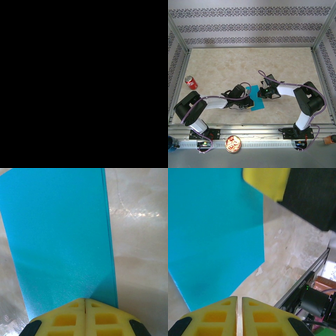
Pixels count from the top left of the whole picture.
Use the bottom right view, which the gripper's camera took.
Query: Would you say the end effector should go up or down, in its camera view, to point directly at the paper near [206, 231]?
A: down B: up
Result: B
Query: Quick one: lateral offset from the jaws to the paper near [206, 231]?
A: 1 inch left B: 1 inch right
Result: A
